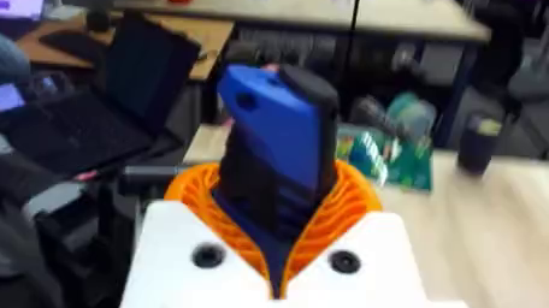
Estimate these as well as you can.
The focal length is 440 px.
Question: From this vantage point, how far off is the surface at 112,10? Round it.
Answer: About 2.0 meters

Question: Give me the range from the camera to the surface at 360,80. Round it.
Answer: About 2.3 meters

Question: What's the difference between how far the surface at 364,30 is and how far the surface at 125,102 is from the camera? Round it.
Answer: About 1.1 meters

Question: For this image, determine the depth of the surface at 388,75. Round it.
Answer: About 2.3 meters

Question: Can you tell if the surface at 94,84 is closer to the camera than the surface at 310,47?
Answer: Yes

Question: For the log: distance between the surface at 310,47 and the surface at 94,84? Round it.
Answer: About 2.1 meters

